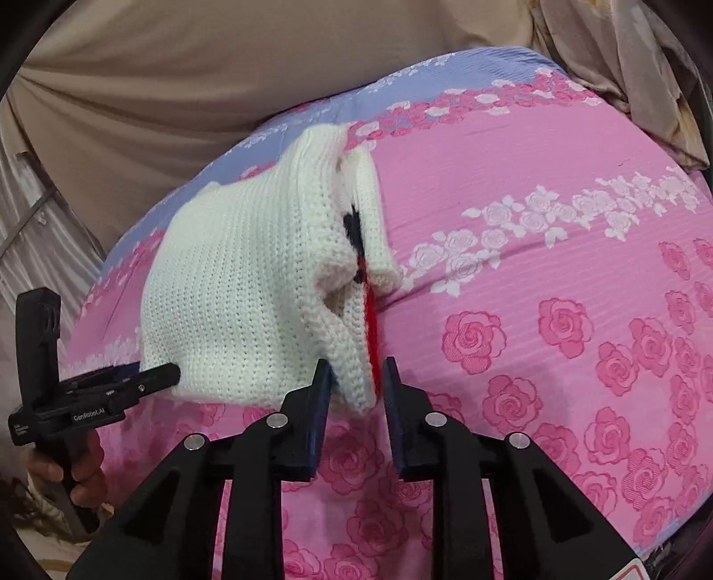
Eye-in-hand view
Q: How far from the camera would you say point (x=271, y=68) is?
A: Its depth is about 38 centimeters.
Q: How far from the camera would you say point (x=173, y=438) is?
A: Its depth is about 16 centimeters.
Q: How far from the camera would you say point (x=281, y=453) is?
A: Its depth is about 7 centimeters.
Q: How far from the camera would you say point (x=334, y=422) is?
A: Its depth is about 13 centimeters.
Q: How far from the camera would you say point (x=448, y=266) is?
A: Its depth is about 16 centimeters.
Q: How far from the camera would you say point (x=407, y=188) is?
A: Its depth is about 21 centimeters.
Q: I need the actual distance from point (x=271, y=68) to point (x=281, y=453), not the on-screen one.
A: About 60 centimeters apart.
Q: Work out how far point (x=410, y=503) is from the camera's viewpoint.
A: Looks like 10 centimeters.
